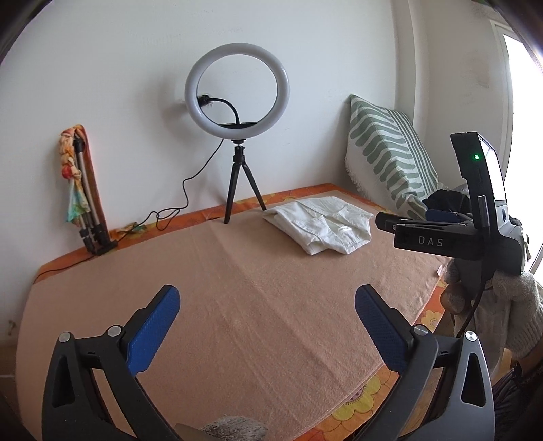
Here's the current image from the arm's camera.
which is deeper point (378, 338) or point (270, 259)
point (270, 259)
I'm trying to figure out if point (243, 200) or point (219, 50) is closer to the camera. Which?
point (219, 50)
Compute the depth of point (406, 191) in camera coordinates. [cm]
63.7
